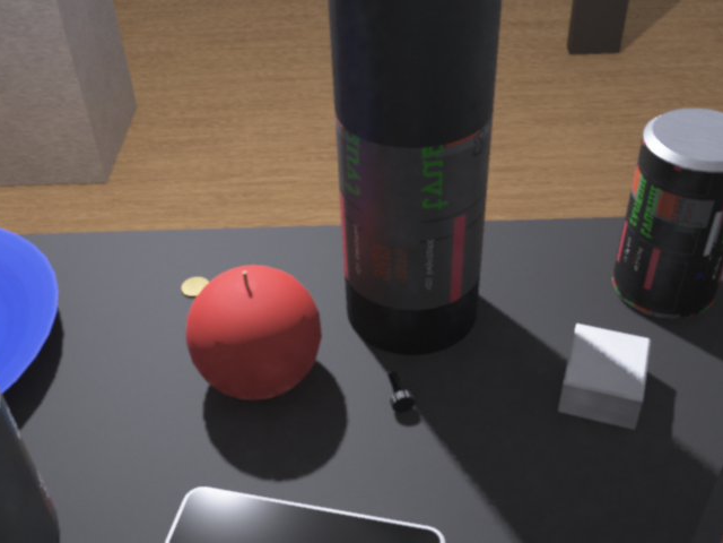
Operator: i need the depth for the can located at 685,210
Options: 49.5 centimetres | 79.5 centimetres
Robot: 49.5 centimetres
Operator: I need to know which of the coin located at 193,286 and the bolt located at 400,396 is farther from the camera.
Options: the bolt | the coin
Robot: the coin
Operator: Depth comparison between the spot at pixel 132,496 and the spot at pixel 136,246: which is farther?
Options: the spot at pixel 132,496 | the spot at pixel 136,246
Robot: the spot at pixel 136,246
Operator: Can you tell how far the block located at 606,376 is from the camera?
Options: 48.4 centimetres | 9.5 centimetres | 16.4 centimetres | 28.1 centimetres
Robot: 48.4 centimetres
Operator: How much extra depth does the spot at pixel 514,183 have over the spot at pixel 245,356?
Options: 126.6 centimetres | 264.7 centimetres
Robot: 126.6 centimetres
